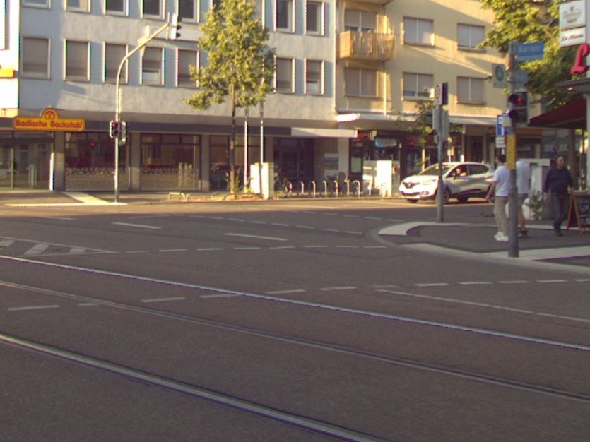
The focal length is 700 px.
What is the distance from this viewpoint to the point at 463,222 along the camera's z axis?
2018cm

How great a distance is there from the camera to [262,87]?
28.7m

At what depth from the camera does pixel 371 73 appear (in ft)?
127

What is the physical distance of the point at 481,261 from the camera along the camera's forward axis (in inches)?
494

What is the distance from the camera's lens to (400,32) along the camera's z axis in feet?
130

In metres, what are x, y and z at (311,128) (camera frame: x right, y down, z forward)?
(0.83, -4.69, 36.71)

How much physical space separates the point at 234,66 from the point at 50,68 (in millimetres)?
8321

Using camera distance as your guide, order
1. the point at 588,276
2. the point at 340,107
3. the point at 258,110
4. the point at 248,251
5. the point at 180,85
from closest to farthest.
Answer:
the point at 588,276, the point at 248,251, the point at 180,85, the point at 258,110, the point at 340,107

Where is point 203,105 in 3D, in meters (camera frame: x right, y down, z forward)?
(-3.95, -4.85, 30.23)

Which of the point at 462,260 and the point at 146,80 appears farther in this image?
the point at 146,80

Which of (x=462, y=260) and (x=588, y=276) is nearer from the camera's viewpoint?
(x=588, y=276)

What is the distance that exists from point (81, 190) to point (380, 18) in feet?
62.0

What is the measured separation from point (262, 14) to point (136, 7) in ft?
22.0

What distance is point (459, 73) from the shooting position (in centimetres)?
4189

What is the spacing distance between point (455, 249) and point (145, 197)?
2022cm

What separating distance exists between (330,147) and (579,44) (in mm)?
20486

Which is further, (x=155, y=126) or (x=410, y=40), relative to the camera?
(x=410, y=40)

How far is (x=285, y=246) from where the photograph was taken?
13.3 m

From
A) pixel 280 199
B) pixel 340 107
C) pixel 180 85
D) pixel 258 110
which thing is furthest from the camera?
pixel 340 107

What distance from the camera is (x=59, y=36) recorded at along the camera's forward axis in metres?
29.3

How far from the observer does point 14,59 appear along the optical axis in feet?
92.9

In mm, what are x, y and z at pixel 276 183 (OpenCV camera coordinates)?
(-816, -1559, 30612)

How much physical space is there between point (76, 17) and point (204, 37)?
228 inches
